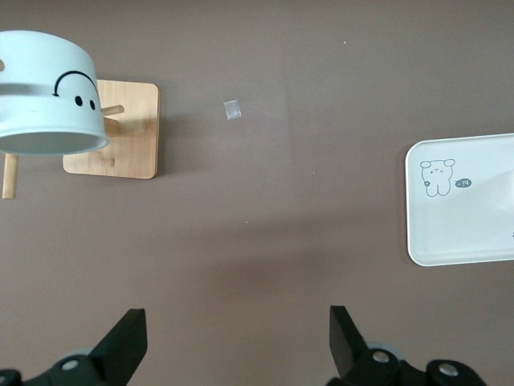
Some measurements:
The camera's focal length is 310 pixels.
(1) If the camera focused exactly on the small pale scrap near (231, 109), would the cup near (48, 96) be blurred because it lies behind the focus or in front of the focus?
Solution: In front of the focus.
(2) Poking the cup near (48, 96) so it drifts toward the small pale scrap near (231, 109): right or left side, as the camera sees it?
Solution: Left.
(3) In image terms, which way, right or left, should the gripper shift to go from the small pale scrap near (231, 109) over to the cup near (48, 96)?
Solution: Left.
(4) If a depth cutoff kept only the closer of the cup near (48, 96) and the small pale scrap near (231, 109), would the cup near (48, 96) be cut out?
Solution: No.
